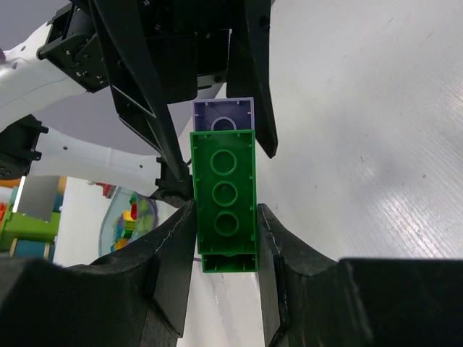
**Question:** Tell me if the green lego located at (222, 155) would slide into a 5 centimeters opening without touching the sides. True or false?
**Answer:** true

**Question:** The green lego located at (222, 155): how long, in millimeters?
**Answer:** 74

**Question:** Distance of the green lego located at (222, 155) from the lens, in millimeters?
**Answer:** 140

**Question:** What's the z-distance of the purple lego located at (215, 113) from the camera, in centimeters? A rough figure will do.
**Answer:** 15

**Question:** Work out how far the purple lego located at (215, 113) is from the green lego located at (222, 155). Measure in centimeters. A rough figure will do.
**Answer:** 2

